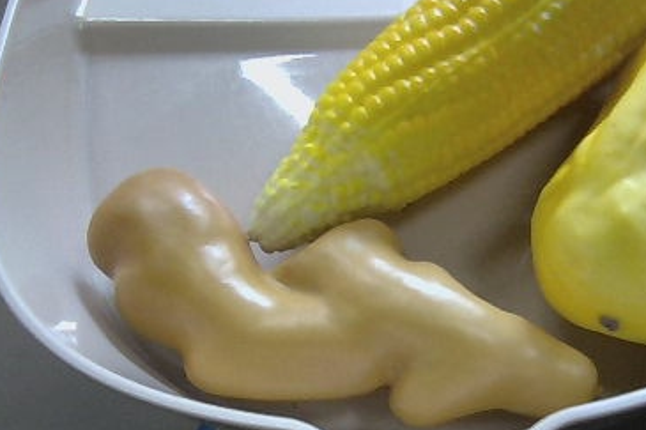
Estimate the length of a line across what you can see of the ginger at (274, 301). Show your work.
True size: about 12.3 cm
Edge pixels: (92, 256), (595, 382)
Size in the image = sqrt((595 - 92)^2 + (382 - 256)^2) = 519 px
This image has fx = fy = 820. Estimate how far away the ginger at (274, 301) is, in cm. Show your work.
Distance = focal length * true size / size in the image = 820 * 12.3 / 519 = 19.4 cm
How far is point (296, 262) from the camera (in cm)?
19.3
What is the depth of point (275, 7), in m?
0.245
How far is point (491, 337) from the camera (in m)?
0.180
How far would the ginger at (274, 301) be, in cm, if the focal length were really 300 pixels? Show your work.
Distance = focal length * true size / size in the image = 300 * 12.3 / 519 = 7.1 cm
